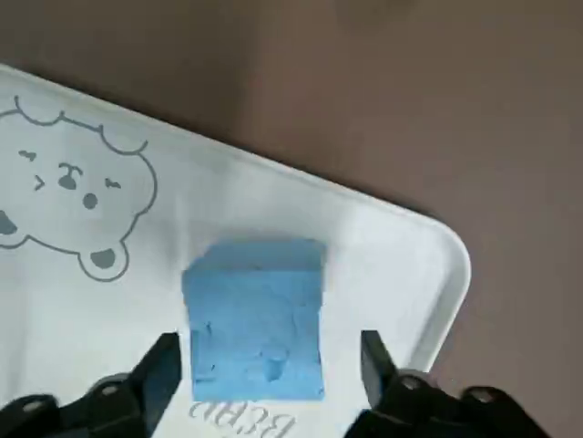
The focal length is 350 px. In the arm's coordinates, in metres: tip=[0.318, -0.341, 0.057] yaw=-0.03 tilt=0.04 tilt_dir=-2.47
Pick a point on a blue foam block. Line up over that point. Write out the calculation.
Blue foam block: pixel (251, 292)
Spot straight below the gripper: (273, 344)
Offset right in the image ≈ -0.008 m
Offset up in the image ≈ 0.026 m
Image right, in the arm's axes = (cos(yaw), sin(yaw)) = (cos(-0.03), sin(-0.03)) = (1.000, -0.030)
Image up, in the arm's axes = (-sin(yaw), cos(yaw)) = (0.030, 1.000)
Move = offset right × image right + offset up × image up = -0.008 × (1.000, -0.030) + 0.026 × (0.030, 1.000) = (-0.007, 0.026) m
Target = tip + move = (0.318, -0.341) + (-0.007, 0.026) = (0.311, -0.315) m
Distance to move = √((-0.007)² + 0.026²) = 0.027 m
Lined up before the move (within 0.02 m)? 0.027 ≥ 0.02, so no
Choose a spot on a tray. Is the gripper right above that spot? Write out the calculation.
Tray: pixel (116, 196)
Spot straight below the gripper: (273, 344)
Offset right in the image ≈ -0.094 m
Offset up in the image ≈ 0.061 m
Image right, in the arm's axes = (cos(yaw), sin(yaw)) = (cos(-0.03), sin(-0.03)) = (1.000, -0.030)
Image up, in the arm's axes = (-sin(yaw), cos(yaw)) = (0.030, 1.000)
Move = offset right × image right + offset up × image up = -0.094 × (1.000, -0.030) + 0.061 × (0.030, 1.000) = (-0.092, 0.064) m
Target = tip + move = (0.318, -0.341) + (-0.092, 0.064) = (0.226, -0.277) m
Distance to move = √((-0.092)² + 0.064²) = 0.112 m
Lined up (within 0.02 m)? 0.112 ≥ 0.02, so no
